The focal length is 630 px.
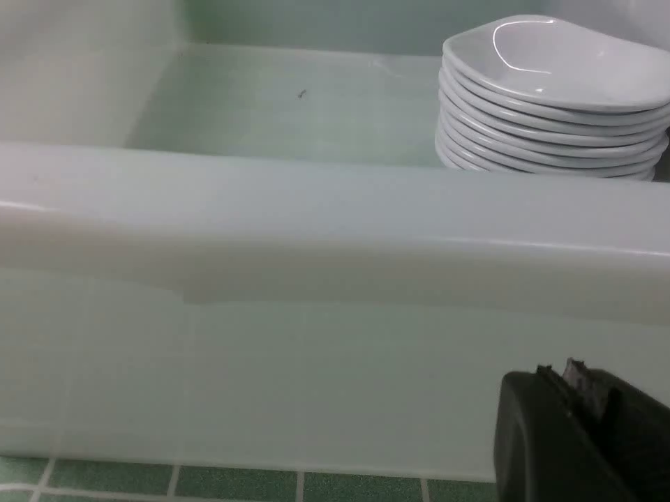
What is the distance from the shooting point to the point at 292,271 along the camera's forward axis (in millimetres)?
139

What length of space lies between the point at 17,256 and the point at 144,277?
0.090ft

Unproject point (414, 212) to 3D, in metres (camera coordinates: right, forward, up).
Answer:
(0.017, 0.138, 0.008)

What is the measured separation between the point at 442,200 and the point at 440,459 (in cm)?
11.9

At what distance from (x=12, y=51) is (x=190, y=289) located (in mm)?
200

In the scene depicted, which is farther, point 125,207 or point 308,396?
point 308,396

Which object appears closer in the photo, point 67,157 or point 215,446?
point 67,157

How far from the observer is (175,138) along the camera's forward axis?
44.3 centimetres

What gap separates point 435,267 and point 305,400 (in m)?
0.081

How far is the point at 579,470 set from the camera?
0.277 feet

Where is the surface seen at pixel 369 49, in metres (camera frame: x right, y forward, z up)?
(0.032, 0.594, 0.189)

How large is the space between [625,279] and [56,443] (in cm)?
19.6

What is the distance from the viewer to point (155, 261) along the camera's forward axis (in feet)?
0.446

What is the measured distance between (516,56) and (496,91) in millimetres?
76

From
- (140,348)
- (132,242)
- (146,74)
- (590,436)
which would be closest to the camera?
(590,436)

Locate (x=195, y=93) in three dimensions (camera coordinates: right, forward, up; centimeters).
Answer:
(-11.2, 50.5, 12.6)

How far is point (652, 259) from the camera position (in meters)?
0.134

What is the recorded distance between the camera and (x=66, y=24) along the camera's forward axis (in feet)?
1.099

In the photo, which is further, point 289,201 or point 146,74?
point 146,74

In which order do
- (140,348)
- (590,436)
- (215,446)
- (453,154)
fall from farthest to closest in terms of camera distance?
(453,154) > (215,446) > (140,348) > (590,436)

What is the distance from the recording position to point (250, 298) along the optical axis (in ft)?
0.470

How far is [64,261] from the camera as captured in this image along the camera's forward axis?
138 millimetres

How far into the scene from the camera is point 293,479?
0.237 metres
